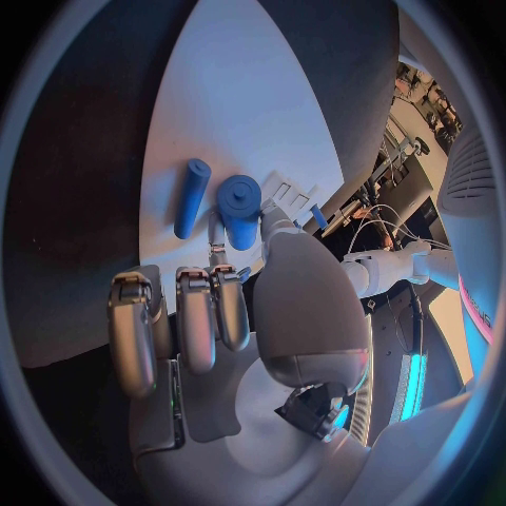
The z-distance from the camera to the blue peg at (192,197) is 8 centimetres.
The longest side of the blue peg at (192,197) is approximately 5 centimetres.
